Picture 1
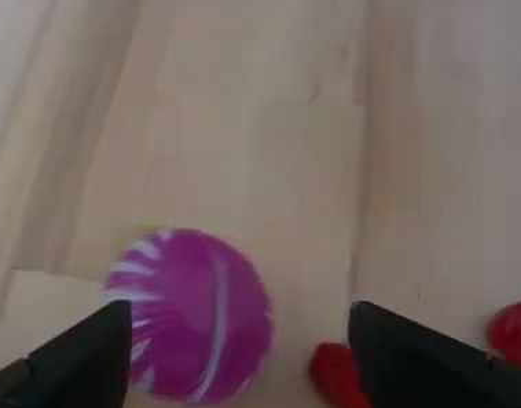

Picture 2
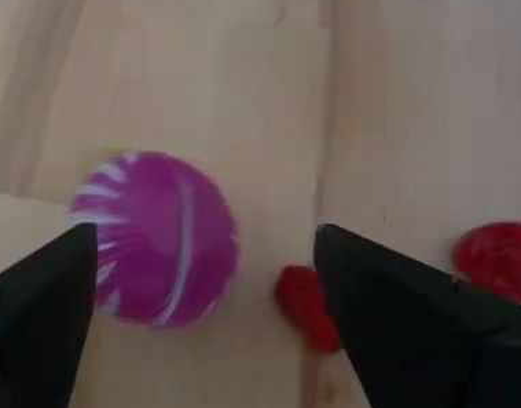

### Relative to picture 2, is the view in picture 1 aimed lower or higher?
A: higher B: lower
A

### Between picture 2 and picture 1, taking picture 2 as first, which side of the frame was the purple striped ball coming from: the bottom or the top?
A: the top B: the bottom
A

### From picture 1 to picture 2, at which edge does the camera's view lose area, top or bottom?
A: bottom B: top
B

